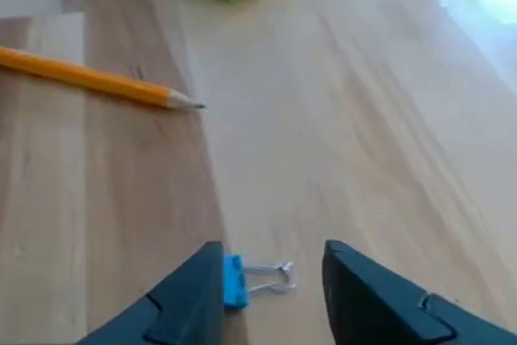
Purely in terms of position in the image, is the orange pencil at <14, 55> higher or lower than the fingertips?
Higher
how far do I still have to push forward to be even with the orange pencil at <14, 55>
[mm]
82 mm
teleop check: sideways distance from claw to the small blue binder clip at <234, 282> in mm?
Left by 12 mm
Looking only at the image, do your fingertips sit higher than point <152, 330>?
Yes
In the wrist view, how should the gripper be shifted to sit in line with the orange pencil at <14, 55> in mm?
Left by 103 mm and up by 46 mm
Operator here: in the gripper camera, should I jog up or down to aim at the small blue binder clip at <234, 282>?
Down
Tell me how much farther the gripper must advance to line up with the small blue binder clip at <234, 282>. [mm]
10 mm
